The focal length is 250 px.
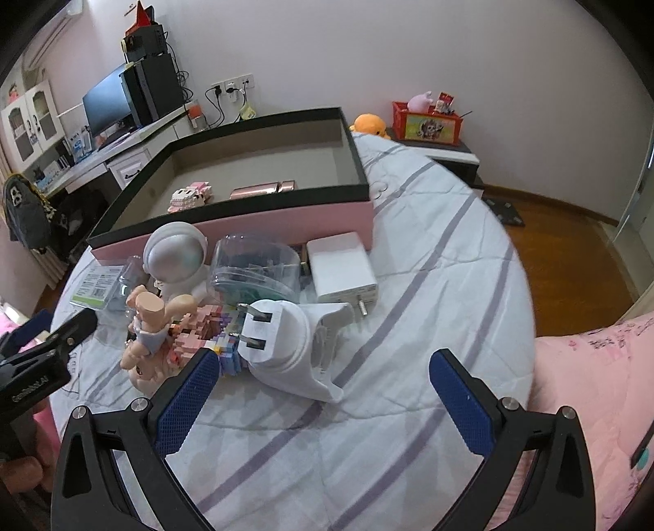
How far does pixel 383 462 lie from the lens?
102 mm

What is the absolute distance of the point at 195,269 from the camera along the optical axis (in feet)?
0.517

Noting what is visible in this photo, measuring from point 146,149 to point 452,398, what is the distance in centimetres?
125.4

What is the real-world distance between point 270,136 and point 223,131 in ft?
0.242

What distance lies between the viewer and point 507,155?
1.147m

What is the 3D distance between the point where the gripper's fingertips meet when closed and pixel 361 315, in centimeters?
4.2

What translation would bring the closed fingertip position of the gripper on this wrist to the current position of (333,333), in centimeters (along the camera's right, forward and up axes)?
(0.5, 0.8, 0.7)

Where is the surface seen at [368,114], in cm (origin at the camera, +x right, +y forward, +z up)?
(20.4, 94.0, 73.9)

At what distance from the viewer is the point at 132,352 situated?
108mm

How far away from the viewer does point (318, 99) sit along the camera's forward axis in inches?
42.65

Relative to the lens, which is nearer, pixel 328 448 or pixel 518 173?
pixel 328 448

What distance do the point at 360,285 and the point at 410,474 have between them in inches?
4.51

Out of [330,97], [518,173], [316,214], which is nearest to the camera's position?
[316,214]

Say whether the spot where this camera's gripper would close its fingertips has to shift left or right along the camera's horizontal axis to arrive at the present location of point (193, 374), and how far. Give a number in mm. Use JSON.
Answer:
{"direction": "left", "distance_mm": 50}

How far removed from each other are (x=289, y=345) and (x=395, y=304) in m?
0.087

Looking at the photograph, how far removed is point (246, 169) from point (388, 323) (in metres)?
0.271

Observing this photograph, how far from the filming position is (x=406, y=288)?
16.9 cm

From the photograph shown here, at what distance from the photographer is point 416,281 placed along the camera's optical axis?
17.2 cm

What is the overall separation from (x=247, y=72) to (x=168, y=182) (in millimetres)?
1151

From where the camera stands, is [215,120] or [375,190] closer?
[375,190]

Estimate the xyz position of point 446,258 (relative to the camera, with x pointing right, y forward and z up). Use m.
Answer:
(0.098, 0.182, 0.017)

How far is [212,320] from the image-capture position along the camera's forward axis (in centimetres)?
14.3

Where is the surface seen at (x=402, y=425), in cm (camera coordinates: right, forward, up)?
(4.3, 11.4, -7.8)

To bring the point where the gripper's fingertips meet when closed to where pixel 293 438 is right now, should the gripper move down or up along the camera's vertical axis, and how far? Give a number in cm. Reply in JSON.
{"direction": "down", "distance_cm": 4.9}

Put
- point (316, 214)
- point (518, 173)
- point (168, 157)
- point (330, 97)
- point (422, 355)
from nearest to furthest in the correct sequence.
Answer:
point (422, 355) < point (316, 214) < point (168, 157) < point (330, 97) < point (518, 173)

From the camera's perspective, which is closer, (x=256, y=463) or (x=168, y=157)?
(x=256, y=463)

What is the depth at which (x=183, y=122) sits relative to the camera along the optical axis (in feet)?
3.293
